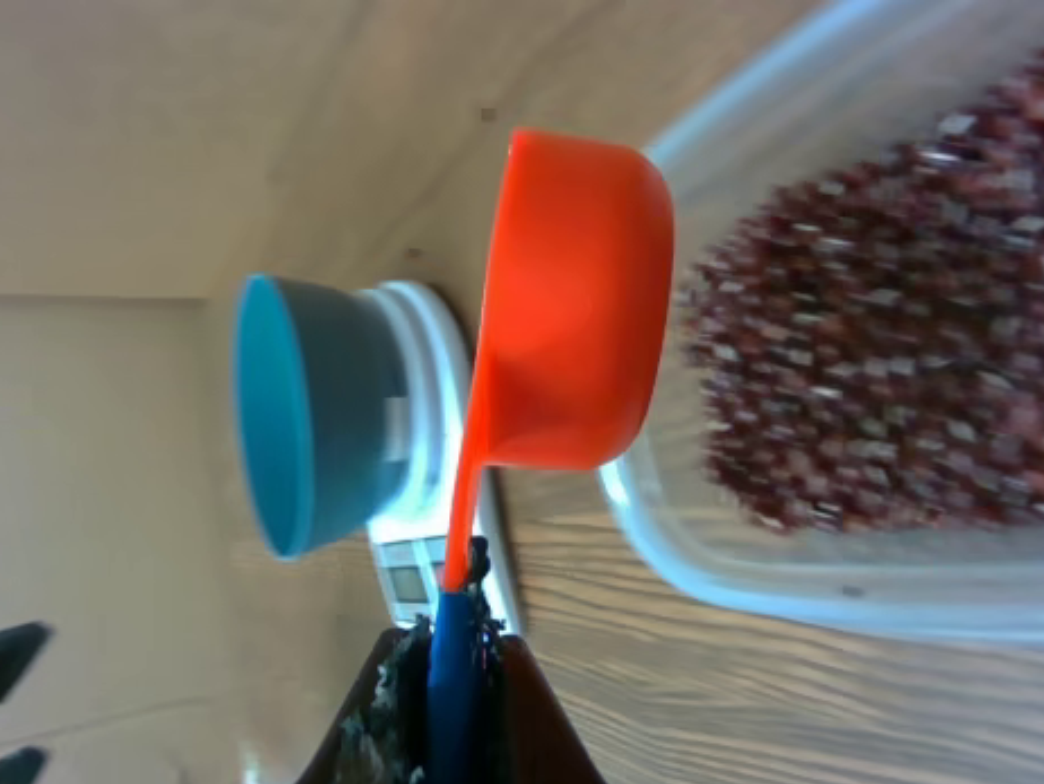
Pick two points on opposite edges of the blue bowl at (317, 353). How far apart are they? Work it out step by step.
Actual size ≈ 13.8 cm
Opposite edges: (317, 286), (323, 543)
Size in the image = √((323 − 317)² + (543 − 286)²) = 257 px
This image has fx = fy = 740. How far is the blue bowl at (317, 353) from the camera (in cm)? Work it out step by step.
Depth = focal length × actual size ÷ size in the image = 740 × 13.8 ÷ 257 = 39.7 cm
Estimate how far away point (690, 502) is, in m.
0.20
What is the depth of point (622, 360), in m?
0.12
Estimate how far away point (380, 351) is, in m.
0.39
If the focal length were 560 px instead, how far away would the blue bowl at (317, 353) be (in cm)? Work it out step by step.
Depth = focal length × actual size ÷ size in the image = 560 × 13.8 ÷ 257 = 30.1 cm
